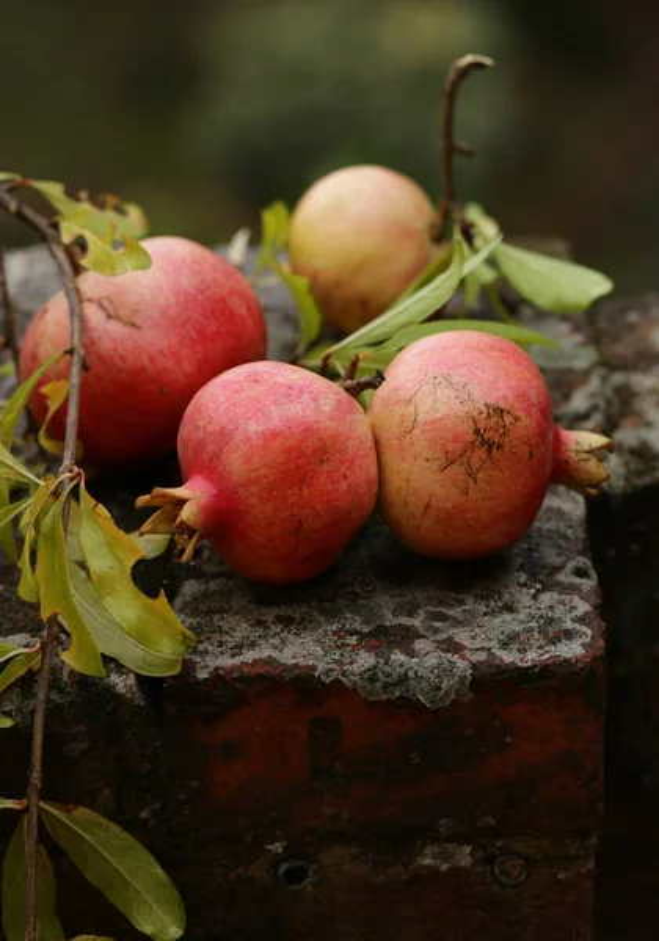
Which would the camera see as farther away: the curled dry stem or the green leaf at pixel x=63, y=593? Reply in plain English. Farther: the curled dry stem
What's the range from the camera to the pomegranate at pixel x=146, y=347? Reply in plain English. Close to 680 mm.
Please tell me the depth of the pomegranate calyx at pixel x=174, y=516 as seen from the camera. Reply in plain English. Its depth is about 634 mm.
distance camera point x=99, y=772
Reply in plain English. Maybe 638 mm.
distance from camera to point x=371, y=762? Reply in plain English. 634 mm, roughly.
Where along the depth axis is point x=543, y=571, counting from the camera? Reply in plain English. Somewhere near 671 mm.
